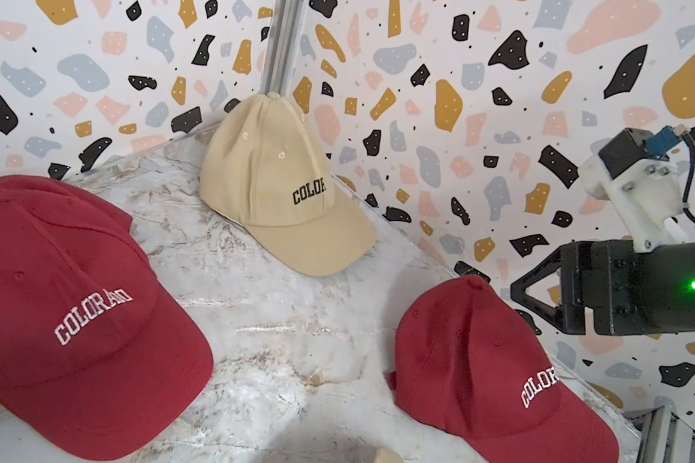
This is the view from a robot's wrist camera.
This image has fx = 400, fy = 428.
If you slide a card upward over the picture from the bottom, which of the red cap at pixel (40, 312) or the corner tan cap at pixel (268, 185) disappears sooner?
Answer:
the red cap
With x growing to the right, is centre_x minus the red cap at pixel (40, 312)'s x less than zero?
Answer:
no
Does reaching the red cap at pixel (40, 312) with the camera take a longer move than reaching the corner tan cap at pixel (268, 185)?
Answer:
no
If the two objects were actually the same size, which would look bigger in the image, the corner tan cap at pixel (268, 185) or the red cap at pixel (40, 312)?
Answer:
the red cap
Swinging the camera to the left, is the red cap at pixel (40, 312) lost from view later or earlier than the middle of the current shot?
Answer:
later
